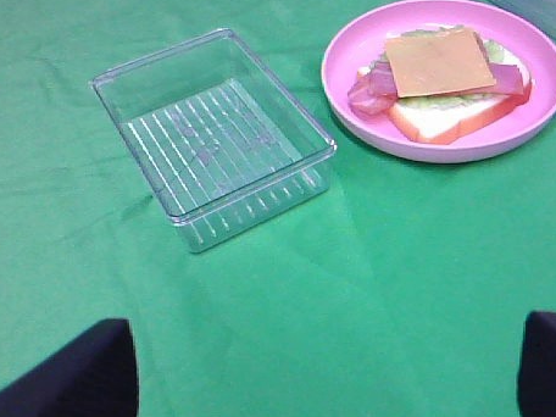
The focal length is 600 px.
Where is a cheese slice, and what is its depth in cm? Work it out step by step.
Location: (445, 61)
Opposite edges: (391, 69), (485, 55)
Apparent size = √((485 − 391)² + (69 − 55)²) = 95 px
Real size ≈ 8.3 cm
Distance = focal length × real size ÷ apparent size = 600 × 8.3 ÷ 95 = 52.4 cm
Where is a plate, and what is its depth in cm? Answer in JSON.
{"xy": [359, 42], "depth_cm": 57.8}
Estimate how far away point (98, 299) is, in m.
0.42
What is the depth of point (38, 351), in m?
0.40
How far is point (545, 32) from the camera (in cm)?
60.3
